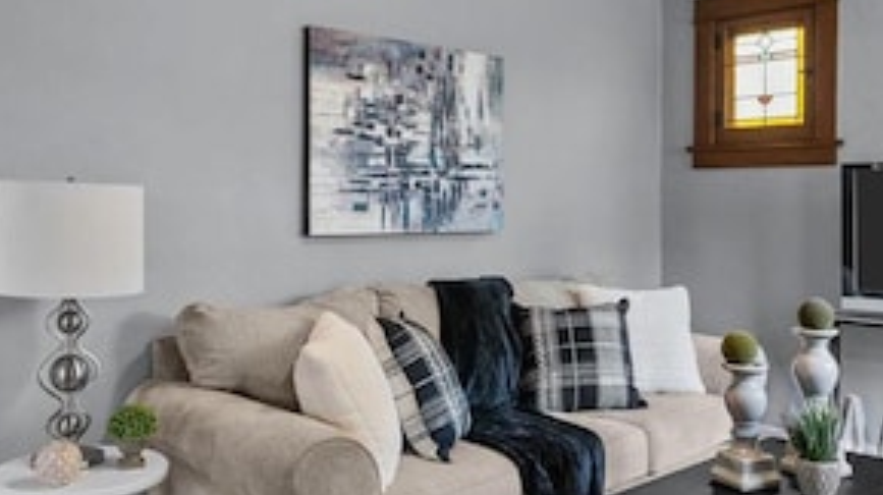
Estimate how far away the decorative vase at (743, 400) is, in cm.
255.9
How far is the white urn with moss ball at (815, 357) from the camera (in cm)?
252.9
